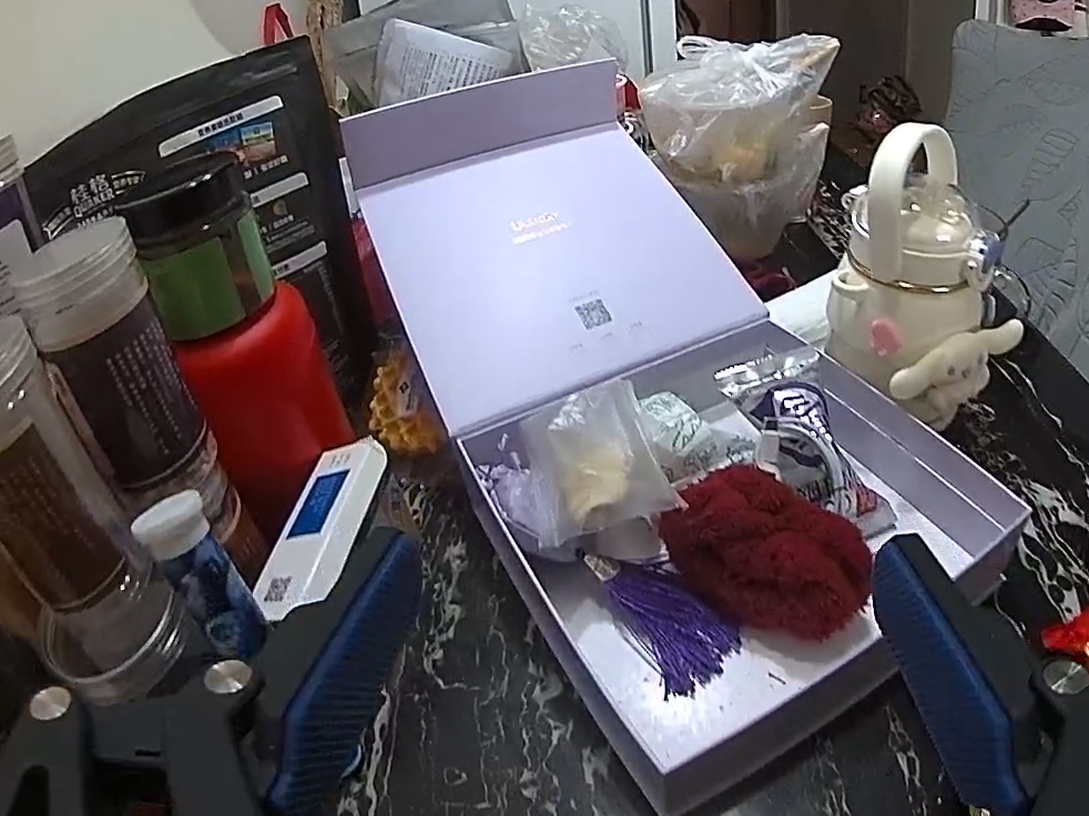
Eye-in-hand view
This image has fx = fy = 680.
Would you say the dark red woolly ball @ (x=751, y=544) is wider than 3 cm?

Yes.

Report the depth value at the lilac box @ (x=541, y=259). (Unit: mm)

Approximately 448 mm.

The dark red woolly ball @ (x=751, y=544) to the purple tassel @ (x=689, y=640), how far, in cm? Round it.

Approximately 6 cm.

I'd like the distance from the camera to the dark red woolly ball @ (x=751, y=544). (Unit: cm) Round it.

Approximately 30 cm.

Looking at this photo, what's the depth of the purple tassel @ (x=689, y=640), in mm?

Approximately 311 mm.

